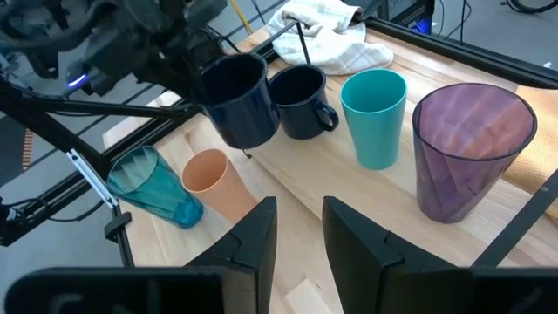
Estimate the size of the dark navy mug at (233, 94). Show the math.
Real span ≈ 12.4 cm
Edges: (225, 57), (247, 148)
Span in the image = √((247 − 225)² + (148 − 57)²) = 94 px
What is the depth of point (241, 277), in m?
0.044
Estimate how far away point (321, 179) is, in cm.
44.4
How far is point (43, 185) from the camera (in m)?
2.336
